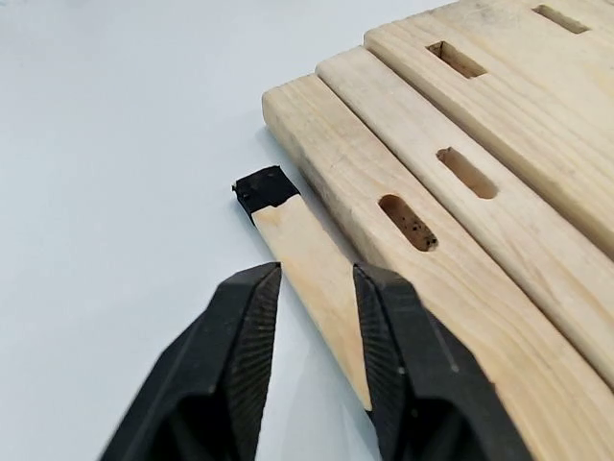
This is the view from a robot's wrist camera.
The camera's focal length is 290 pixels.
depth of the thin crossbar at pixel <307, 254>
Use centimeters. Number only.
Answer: 12
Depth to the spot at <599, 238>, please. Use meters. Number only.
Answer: 0.11
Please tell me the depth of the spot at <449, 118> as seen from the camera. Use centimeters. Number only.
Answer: 14
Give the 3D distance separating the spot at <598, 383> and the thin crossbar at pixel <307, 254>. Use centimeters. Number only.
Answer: 10
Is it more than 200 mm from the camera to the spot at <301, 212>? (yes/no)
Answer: No
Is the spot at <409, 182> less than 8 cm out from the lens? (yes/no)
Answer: No
